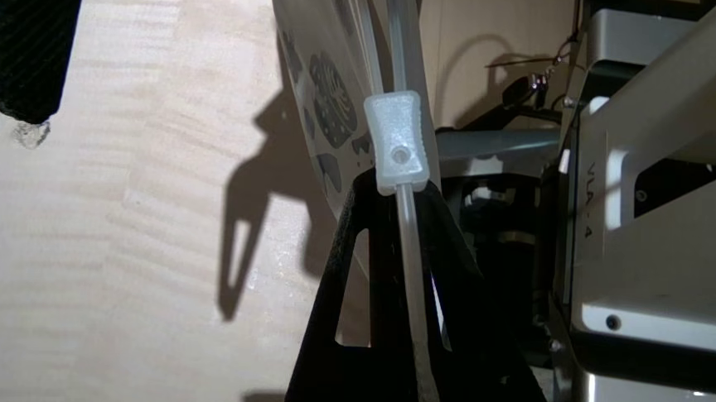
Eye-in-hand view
The surface at column 689, row 102 — depth? Report lengths in centimeters. Round it.

32 centimetres.

What's the distance from my viewpoint to the surface at column 115, row 294? Report lengths in centimeters. Round it.

25 centimetres.

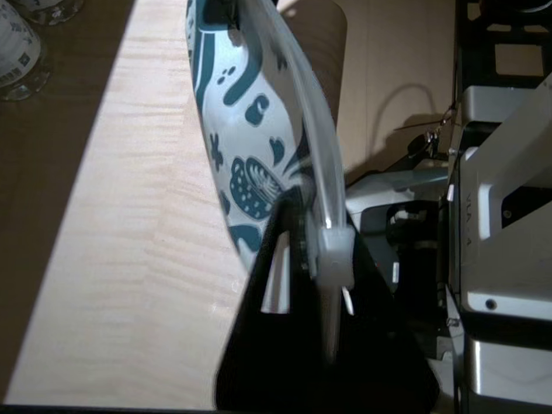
The surface at column 205, row 192 — depth? Report lengths in centimeters. Round it.

31 centimetres.

What's the distance from my viewpoint to the surface at column 136, row 350? Report lengths in centimeters. Round it.

27 centimetres.

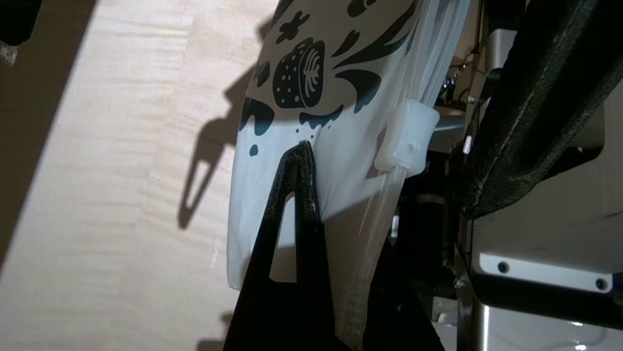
The printed bag located at column 314, row 51 — depth? Report lengths in centimeters. Round it.

13 centimetres.

What's the distance from my viewpoint to the surface at column 588, row 189? Report lengths in centimeters. Round it.

29 centimetres.

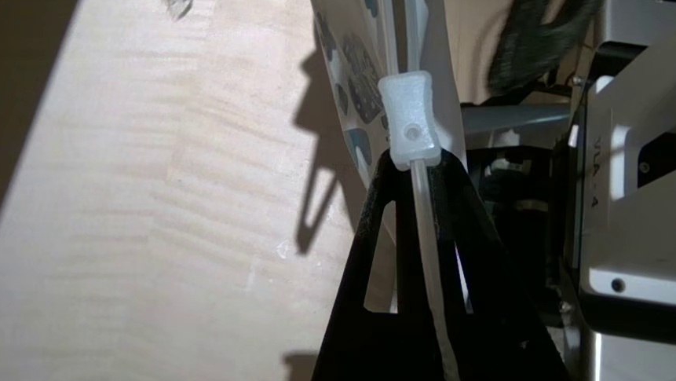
The surface at column 522, row 133 — depth? Report lengths in centimeters. Round it.

82 centimetres.

What's the distance from my viewpoint to the surface at column 242, row 377? Report lengths in centimeters. Round it.

26 centimetres.

